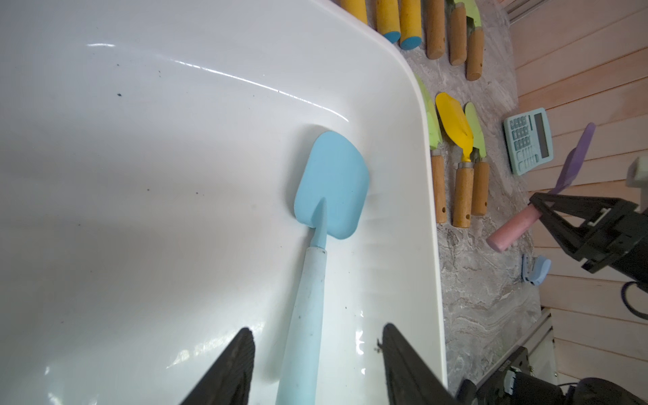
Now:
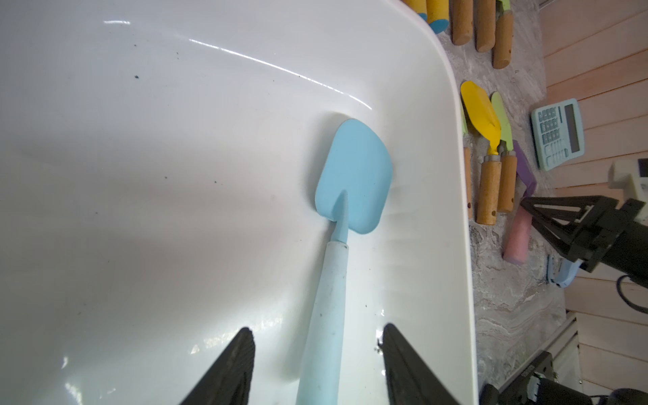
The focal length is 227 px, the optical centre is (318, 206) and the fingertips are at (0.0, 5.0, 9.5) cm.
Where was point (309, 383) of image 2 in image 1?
[289, 382]
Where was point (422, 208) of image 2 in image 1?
[395, 213]
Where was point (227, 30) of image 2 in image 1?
[208, 51]
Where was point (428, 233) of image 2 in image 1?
[401, 237]
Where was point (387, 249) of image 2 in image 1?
[365, 253]
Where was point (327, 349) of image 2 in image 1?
[306, 349]
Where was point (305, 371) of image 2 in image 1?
[285, 371]
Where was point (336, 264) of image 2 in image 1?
[315, 268]
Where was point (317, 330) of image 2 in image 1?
[296, 332]
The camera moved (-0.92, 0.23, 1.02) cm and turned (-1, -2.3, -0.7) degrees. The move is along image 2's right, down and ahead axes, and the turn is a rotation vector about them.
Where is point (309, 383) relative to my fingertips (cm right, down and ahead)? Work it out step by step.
Match in image 1: (289, 382)
Lens distortion: small
Without the rotation = (289, 382) rotated by (1, 2.3, 0.7) degrees = (296, 375)
Shift in x = 296 − 309 = -13 px
Pixels from centre = 296 − 318 = -22 px
Depth = (focal length × move right − pixels from centre × move ahead) ÷ shift = (227 × (-0.92) − (-22) × 1.02) ÷ (-13) = (-208.84 − (-22.44)) ÷ (-13) = -186.4 ÷ (-13) = 14.3 cm
Right of the camera ≈ -0.5 cm
Down from the camera ≈ 10.4 cm
Offset = (right, down, depth) − fingertips = (-0.5, 10.4, 14.3) − (0.0, 5.0, 9.5) = (-0.5, 5.4, 4.8) cm
Would closing now pinch that exact spot? no
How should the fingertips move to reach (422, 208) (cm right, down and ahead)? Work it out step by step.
Match in image 1: (395, 213)
Lens distortion: small
Without the rotation = (395, 213) rotated by (1, 2.3, 0.7) degrees = (405, 210)
Shift in x = 405 − 422 = -17 px
Pixels from centre = 405 − 318 = 87 px
Depth = (focal length × move right − pixels from centre × move ahead) ÷ shift = (227 × (-0.92) − 87 × 1.02) ÷ (-17) = (-208.84 − 88.74) ÷ (-17) = -297.58 ÷ (-17) = 17.5 cm
Right of the camera = (x − centre x) × depth ÷ focal length = (422 − 318) × 17.5 ÷ 227 = 8.0 cm
Down from the camera = (y − centre y) × depth ÷ focal length = (208 − 206) × 17.5 ÷ 227 = 0.2 cm
Offset = (right, down, depth) − fingertips = (8.0, 0.2, 17.5) − (0.0, 5.0, 9.5) = (8.0, -4.8, 8.0) cm
Would closing now pinch that exact spot? no
